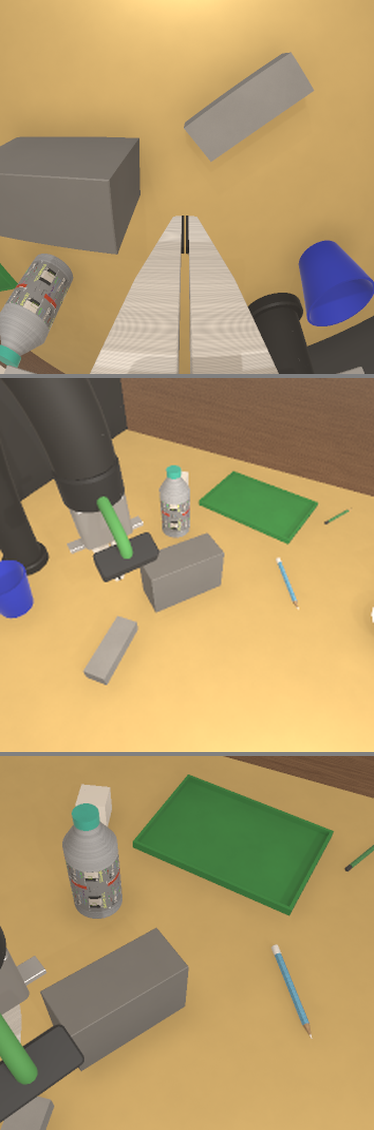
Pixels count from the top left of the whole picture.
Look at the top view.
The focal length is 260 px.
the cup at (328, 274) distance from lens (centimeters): 23.2
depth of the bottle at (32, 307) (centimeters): 23.5
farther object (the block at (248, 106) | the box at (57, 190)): block
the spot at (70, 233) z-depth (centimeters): 17.3
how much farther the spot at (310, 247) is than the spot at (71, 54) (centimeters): 8.7
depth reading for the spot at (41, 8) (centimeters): 17.8
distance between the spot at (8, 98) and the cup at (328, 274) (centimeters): 38.6
